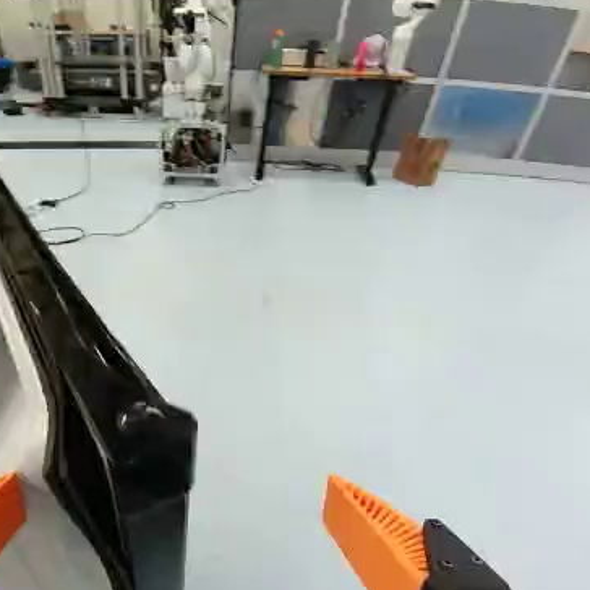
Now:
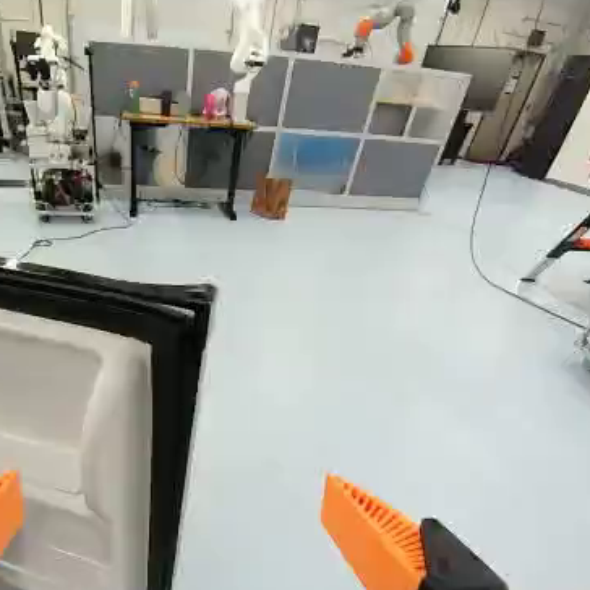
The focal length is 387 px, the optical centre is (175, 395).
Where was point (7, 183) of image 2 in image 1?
[138, 144]
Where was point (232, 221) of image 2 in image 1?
[370, 186]
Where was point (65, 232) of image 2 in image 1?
[189, 194]
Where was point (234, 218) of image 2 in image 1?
[372, 183]
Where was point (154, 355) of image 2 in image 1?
moved
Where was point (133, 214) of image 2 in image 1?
[259, 177]
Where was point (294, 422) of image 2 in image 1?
[420, 412]
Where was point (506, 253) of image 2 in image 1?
out of view
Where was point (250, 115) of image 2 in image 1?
[408, 65]
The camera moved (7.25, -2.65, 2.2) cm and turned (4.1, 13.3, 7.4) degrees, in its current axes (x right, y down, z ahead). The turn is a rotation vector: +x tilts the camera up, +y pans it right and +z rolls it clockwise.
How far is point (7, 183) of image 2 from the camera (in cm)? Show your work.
Same point in image 1: (138, 144)
Lens distortion: small
Corrected for the turn = (138, 144) rotated by (-4.1, -13.3, -7.4) degrees = (16, 181)
Shift in x = 16 − 7 = 9 px, too small to triangulate
Estimated depth ≈ 384.0 cm
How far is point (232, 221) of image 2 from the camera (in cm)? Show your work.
Same point in image 1: (370, 186)
Lens distortion: small
Corrected for the turn = (370, 186) rotated by (-4.1, -13.3, -7.4) degrees = (240, 219)
Shift in x = 240 − 232 = 8 px, too small to triangulate
Estimated depth ≈ 336.7 cm
